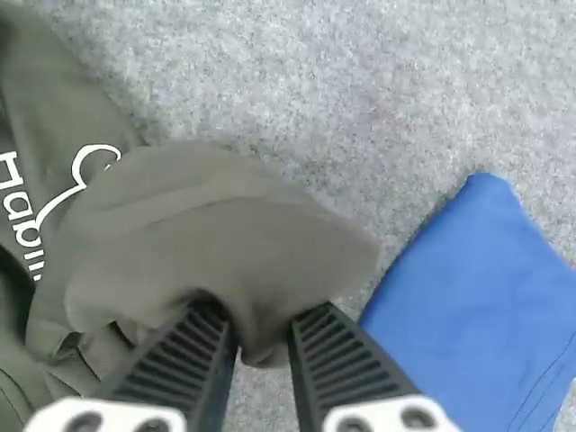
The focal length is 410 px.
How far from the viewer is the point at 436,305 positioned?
0.871 ft

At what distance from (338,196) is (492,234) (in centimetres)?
10.6

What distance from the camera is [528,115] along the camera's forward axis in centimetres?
31.0

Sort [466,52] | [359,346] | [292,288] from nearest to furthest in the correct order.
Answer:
1. [359,346]
2. [292,288]
3. [466,52]

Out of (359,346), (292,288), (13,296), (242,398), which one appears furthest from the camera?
(242,398)

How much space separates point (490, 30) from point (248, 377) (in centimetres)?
30.0

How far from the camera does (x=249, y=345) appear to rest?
12.1 cm

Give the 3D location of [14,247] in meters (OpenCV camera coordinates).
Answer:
(-0.129, 0.017, 0.197)

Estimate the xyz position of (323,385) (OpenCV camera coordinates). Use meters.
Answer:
(0.008, 0.037, 0.087)

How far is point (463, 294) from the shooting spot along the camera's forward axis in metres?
0.268

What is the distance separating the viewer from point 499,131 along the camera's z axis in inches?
12.06

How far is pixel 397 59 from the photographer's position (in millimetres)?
286

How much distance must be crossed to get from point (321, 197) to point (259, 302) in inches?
6.11

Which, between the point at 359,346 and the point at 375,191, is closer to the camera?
the point at 359,346

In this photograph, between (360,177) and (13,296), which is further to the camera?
(360,177)

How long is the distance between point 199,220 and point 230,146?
13.0cm

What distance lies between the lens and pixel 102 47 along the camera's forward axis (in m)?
0.233

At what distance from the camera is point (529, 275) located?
10.83 inches

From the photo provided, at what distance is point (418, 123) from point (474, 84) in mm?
58

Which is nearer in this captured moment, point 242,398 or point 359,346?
point 359,346

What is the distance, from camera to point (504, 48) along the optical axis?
12.14 inches

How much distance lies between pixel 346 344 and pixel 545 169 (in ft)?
0.948

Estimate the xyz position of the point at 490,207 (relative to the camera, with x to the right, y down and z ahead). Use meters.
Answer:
(0.138, -0.004, 0.275)
